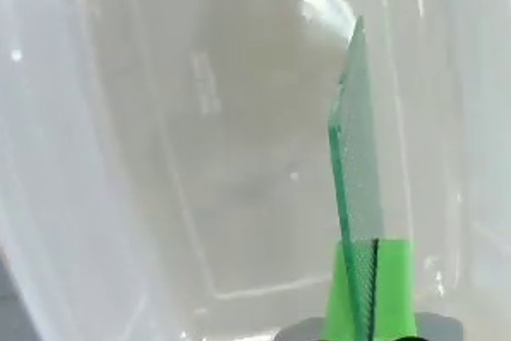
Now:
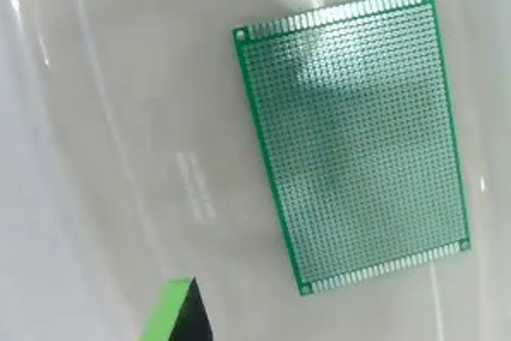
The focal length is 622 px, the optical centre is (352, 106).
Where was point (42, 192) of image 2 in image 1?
[72, 82]
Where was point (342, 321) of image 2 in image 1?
[323, 219]
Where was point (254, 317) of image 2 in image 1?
[246, 209]
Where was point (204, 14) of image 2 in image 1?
out of view
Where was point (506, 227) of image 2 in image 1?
[472, 143]
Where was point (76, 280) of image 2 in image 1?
[93, 164]
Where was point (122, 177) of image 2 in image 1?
[143, 72]
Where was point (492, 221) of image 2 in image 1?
[460, 138]
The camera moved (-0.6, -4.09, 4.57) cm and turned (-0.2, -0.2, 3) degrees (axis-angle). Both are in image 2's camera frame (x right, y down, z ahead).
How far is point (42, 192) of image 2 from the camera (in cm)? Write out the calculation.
Match in image 1: (72, 82)
Lens distortion: too large to triangulate
Depth ≈ 23.2 cm
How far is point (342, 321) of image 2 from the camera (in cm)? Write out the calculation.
Match in image 1: (323, 219)
Lens distortion: too large to triangulate
Depth ≈ 27.7 cm
